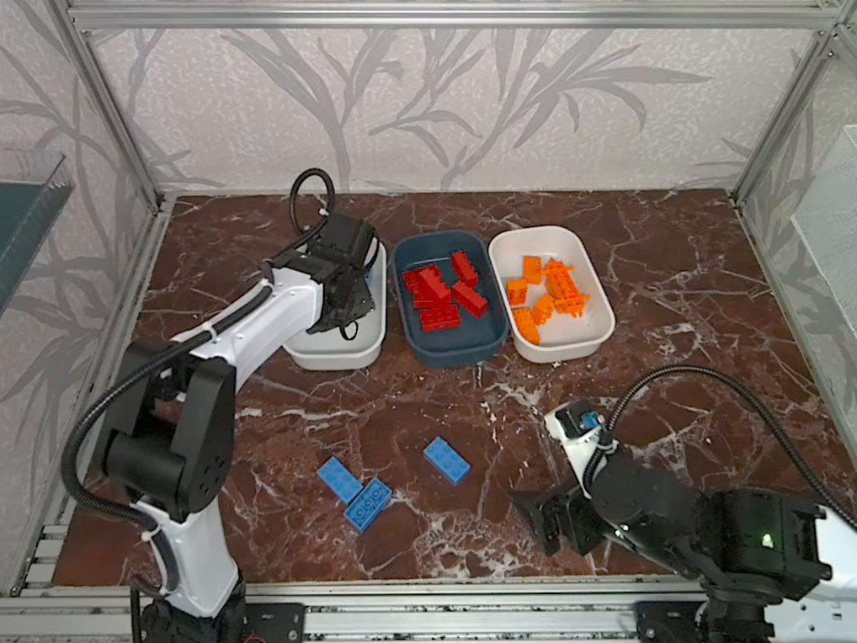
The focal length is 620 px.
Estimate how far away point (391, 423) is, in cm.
93.2
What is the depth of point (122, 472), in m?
0.50
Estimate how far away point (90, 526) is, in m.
0.84
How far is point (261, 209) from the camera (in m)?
1.21
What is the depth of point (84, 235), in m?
1.05
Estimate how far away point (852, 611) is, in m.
0.59
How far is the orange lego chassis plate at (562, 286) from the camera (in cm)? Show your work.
Edge pixels: (548, 258), (576, 315)
True size ≈ 11.3 cm
Size in the image = √((576 − 548)² + (315 − 258)²) = 64 px
Distance = focal length × true size / size in the image = 620 × 11.3 / 64 = 109.5 cm
